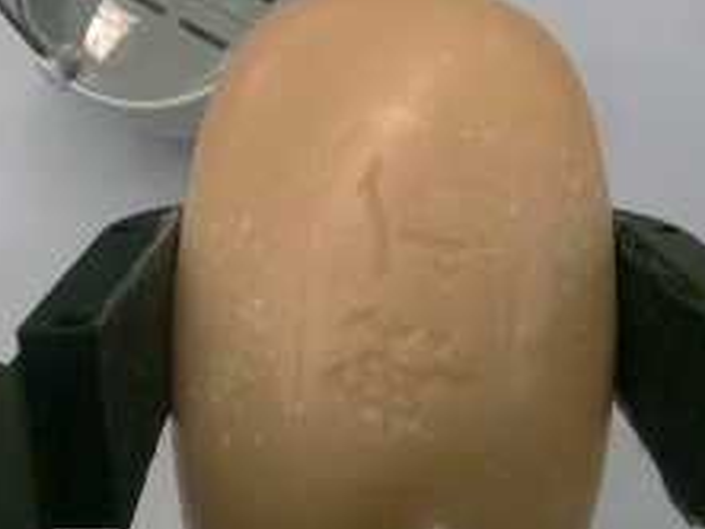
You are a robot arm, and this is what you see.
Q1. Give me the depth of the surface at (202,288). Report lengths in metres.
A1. 0.090 metres.

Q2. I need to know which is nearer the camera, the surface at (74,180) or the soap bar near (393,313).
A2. The soap bar near (393,313).

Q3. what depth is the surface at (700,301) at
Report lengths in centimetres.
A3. 8.2 centimetres.

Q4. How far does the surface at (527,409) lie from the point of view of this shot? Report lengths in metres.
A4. 0.082 metres.

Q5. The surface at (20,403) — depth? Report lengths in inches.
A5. 2.7 inches.

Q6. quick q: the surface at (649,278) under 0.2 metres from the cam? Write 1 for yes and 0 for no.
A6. 1

